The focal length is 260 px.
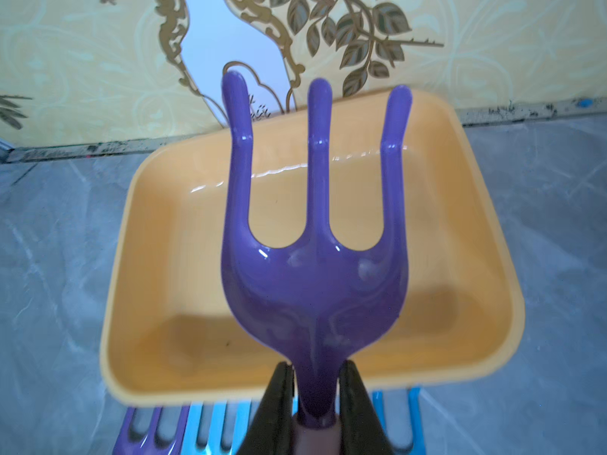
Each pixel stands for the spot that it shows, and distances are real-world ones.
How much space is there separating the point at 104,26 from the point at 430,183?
1.276 feet

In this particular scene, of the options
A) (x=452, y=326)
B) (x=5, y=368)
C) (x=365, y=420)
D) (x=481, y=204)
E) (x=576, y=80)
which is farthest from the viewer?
(x=5, y=368)

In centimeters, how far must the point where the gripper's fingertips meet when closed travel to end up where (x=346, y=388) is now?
2.2

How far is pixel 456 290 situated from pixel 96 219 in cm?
47.5

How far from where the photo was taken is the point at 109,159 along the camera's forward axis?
41.4 centimetres

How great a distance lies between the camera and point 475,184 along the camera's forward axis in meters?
0.214

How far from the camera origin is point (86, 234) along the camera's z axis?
37.2 centimetres

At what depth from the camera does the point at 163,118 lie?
391 mm

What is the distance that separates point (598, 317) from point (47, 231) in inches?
26.42

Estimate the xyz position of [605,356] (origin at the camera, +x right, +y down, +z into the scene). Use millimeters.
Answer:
(259, 103, 213)

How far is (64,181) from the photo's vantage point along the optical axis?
16.46 inches

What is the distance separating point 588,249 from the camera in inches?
9.50

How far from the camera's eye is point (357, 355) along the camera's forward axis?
0.247 meters

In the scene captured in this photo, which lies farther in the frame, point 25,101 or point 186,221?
point 25,101

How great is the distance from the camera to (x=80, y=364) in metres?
0.308

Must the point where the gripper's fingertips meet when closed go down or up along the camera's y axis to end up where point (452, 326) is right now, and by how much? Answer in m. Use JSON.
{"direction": "down", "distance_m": 0.036}

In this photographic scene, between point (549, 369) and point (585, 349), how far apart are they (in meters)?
0.035

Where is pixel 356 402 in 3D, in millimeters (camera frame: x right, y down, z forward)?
(15, 45, 71)

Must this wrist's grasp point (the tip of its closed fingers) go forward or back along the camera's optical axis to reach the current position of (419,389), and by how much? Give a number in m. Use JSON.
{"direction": "forward", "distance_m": 0.137}

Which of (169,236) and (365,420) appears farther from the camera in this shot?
(169,236)

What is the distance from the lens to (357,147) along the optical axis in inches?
12.09

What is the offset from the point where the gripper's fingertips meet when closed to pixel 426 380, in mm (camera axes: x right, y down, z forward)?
(84, 48, 81)

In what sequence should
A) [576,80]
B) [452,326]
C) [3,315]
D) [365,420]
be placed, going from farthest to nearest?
[3,315] > [576,80] > [452,326] > [365,420]

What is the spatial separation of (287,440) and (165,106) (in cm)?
42.0

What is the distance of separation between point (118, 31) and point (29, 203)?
1.034 ft

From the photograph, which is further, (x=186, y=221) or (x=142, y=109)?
(x=142, y=109)

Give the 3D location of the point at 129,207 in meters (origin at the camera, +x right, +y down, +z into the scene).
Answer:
(-0.181, -0.019, 0.269)
